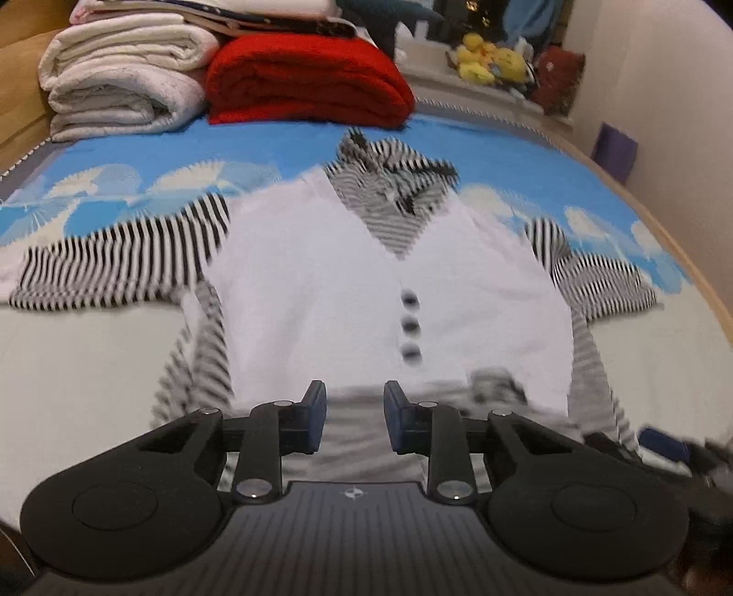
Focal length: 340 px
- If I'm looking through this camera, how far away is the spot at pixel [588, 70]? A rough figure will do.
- The z-distance from the camera to the spot at pixel [588, 70] is 102 cm.
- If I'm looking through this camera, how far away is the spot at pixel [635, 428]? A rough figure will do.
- The z-distance from the camera to the spot at pixel [635, 428] is 29 cm.
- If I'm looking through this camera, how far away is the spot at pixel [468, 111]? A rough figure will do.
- The z-distance from the camera to the spot at pixel [468, 111] is 126 cm.
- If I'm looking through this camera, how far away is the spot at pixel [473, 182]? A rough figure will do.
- The z-distance from the camera to the spot at pixel [473, 182] is 70 cm.
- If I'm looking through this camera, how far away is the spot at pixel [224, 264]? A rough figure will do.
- The z-distance from the camera to the spot at pixel [224, 264] is 39 cm.
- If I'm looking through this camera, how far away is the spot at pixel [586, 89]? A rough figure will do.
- The z-distance from the camera to the spot at pixel [586, 89] is 109 cm.
